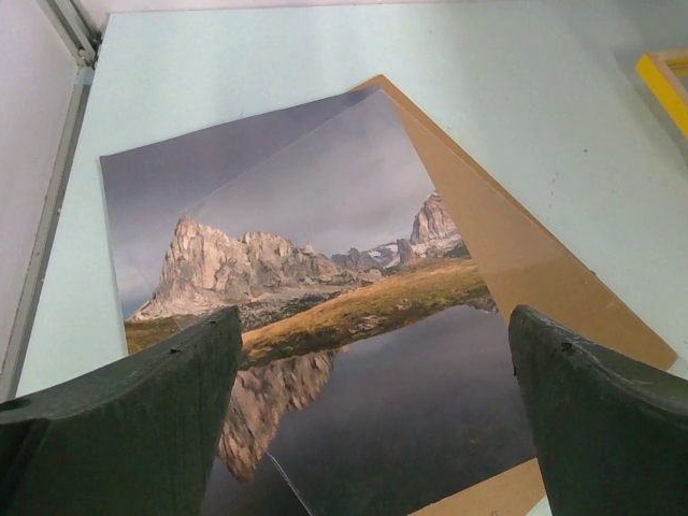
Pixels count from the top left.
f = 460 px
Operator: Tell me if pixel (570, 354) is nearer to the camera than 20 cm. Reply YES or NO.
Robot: YES
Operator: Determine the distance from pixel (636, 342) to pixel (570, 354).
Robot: About 34.0 cm.
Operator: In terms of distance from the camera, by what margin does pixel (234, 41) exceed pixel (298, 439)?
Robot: by 20.2 cm
